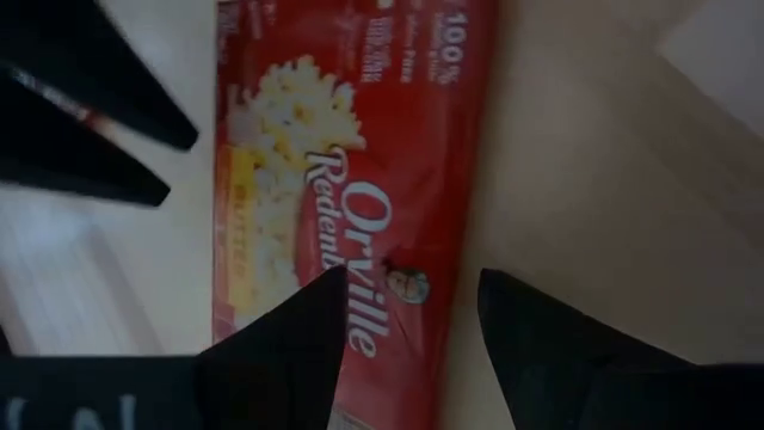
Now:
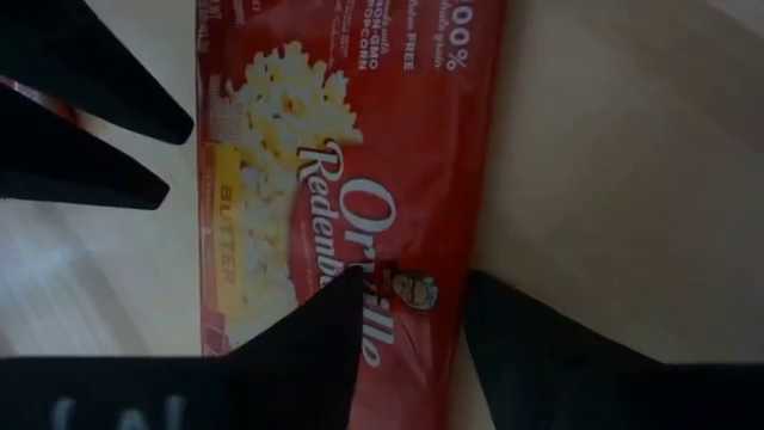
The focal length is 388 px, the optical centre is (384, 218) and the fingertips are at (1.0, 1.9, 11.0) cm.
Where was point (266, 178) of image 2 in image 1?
[277, 179]
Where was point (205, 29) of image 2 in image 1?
[225, 42]
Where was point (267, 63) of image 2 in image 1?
[281, 75]
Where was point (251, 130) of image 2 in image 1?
[264, 135]
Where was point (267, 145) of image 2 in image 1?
[279, 149]
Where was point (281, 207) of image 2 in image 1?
[289, 206]
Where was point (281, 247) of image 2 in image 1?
[288, 244]
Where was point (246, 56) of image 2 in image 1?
[262, 68]
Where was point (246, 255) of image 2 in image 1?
[256, 250]
